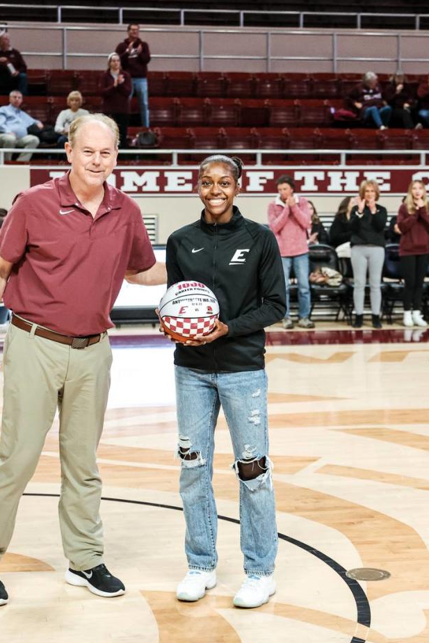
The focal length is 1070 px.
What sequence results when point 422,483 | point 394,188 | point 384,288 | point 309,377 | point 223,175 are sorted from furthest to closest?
point 394,188 > point 384,288 > point 309,377 > point 422,483 > point 223,175

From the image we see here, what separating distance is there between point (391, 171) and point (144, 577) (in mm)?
11602

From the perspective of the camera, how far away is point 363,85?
17200 millimetres

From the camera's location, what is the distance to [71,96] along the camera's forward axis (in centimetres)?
1417

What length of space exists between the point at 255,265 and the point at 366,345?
7.26m

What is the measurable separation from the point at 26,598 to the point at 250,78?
1508cm

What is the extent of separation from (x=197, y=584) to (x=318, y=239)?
9.85 metres

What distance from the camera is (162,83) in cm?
1797

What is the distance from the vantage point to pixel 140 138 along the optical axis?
1520 centimetres

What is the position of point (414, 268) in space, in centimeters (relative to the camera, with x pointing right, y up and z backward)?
(231, 61, -1236)

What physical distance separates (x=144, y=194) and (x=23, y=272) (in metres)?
10.6

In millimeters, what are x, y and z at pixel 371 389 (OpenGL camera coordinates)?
(1272, -550, -8714)

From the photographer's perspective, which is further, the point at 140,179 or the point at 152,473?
the point at 140,179

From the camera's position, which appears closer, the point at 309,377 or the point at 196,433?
the point at 196,433

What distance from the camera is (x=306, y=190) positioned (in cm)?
1530

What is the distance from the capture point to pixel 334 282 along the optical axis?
12.8 m

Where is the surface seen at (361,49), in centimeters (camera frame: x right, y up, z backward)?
(280, 517, -2010)

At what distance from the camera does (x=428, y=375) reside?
941cm

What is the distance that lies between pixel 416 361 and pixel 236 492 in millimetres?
4764

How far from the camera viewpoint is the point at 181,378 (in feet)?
13.8

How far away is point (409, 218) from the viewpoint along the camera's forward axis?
12178 mm

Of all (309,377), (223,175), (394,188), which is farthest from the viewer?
(394,188)

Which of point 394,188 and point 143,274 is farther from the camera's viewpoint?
point 394,188
